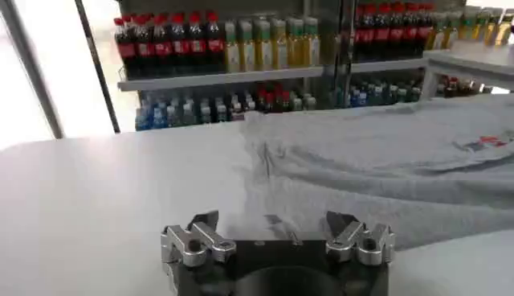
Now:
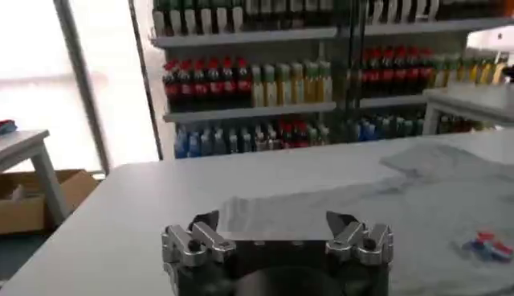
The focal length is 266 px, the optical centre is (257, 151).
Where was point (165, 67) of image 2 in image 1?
[118, 22]
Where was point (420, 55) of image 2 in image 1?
[419, 11]
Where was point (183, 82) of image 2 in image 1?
[140, 40]
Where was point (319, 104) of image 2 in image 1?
[304, 68]
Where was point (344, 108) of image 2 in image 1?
[332, 74]
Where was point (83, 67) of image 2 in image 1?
[19, 21]
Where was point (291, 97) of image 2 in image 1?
[271, 60]
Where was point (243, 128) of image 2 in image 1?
[217, 98]
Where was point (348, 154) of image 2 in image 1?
[351, 123]
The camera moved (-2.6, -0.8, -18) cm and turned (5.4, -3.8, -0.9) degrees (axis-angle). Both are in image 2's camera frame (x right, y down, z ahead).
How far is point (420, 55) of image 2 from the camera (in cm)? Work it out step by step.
In image 1: (419, 11)
Lens distortion: small
Corrected for the turn = (419, 11) rotated by (-5.4, 3.8, 0.9) degrees = (438, 39)
Disparity in x = 438 - 420 = 18 px
Pixels from centre = 438 - 257 = 181 px
Depth = (focal length * move right - pixels from centre * move ahead) / disparity = (266 * (-2.6) - 181 * (-18)) / 18 = (-691.6 - (-3258)) / 18 = 2566.4 / 18 = 142.6 cm
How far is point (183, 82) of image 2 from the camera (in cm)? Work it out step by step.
In image 1: (140, 40)
Lens distortion: small
Corrected for the turn = (140, 40) rotated by (-5.4, 3.8, 0.9) degrees = (165, 69)
Disparity in x = 165 - 183 = -18 px
Pixels from centre = 165 - 257 = -92 px
Depth = (focal length * move right - pixels from centre * move ahead) / disparity = (266 * (-2.6) - (-92) * (-18)) / (-18) = (-691.6 - 1656) / (-18) = -2347.6 / (-18) = 130.4 cm
